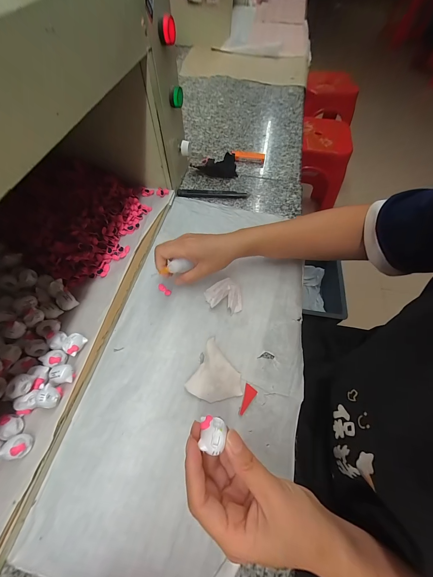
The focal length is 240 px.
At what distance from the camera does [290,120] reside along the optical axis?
2.200ft

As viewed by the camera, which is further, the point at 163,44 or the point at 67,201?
the point at 67,201

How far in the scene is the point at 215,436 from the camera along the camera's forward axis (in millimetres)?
182

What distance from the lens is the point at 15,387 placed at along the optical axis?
9.85 inches

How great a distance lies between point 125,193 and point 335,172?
1204 mm

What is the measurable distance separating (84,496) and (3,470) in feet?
0.293

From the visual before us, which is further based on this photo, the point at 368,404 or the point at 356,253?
the point at 356,253

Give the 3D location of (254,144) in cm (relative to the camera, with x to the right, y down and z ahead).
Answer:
(9.5, -36.1, 59.6)

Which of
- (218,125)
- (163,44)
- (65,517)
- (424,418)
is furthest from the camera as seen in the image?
(218,125)

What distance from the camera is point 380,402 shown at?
0.237 m

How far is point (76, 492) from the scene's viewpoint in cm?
24.0

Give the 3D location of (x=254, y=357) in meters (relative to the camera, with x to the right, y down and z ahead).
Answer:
(0.051, 0.091, 0.313)

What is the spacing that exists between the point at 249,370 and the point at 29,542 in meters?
0.267

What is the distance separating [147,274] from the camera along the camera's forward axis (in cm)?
38.6

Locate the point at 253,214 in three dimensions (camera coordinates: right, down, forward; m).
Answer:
(0.071, -0.141, 0.455)

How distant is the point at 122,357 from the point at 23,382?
100mm

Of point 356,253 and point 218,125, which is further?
point 218,125

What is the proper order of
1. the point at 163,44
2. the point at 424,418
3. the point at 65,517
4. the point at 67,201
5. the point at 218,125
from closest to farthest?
the point at 424,418 → the point at 65,517 → the point at 163,44 → the point at 67,201 → the point at 218,125

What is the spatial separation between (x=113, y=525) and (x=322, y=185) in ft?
6.052

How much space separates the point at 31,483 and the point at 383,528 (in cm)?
33.3

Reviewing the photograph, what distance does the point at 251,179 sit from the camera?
20.40 inches

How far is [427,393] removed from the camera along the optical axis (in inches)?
7.91

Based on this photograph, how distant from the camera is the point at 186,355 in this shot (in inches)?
12.34
